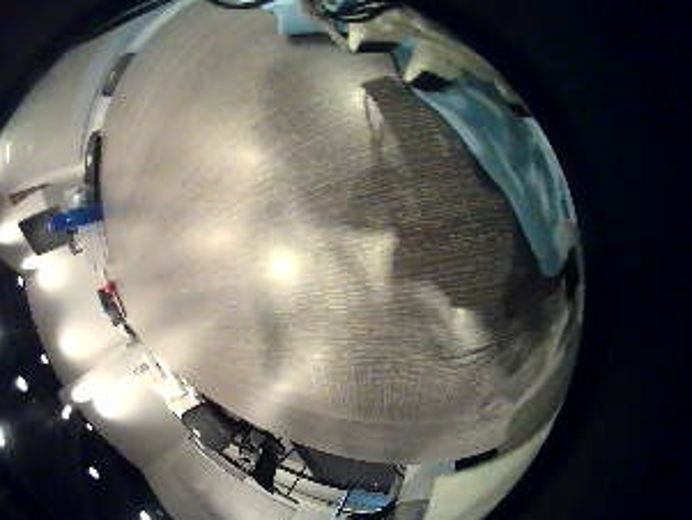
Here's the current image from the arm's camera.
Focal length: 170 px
Length of the straight line joining the spot at column 139, row 228 and the spot at column 224, row 325 in inches? Format: JSON -> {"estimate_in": 8.3}
From the camera, how far is the spot at column 150, row 231 in inches? Format: JSON -> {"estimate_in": 4.7}
Can you tell how far the spot at column 304, row 251 is from the camera in inches? Format: JSON -> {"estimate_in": 3.6}
Distance, the spot at column 373, row 217 to the spot at column 150, row 231 in inches? Format: JSON -> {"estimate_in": 9.6}
Does the spot at column 373, row 217 fall at a range of less than 5in from the camera? Format: JSON -> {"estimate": true}
how far the spot at column 260, row 371 from the spot at column 304, row 251
[inches] Format: JSON -> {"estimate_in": 4.9}
Which is the more distant of the spot at column 394, row 383 and the spot at column 139, row 228? Format: JSON -> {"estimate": "spot at column 139, row 228"}
Tell me the distance from the viewpoint to the spot at column 260, row 371. [inches] Format: JSON -> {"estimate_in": 4.9}
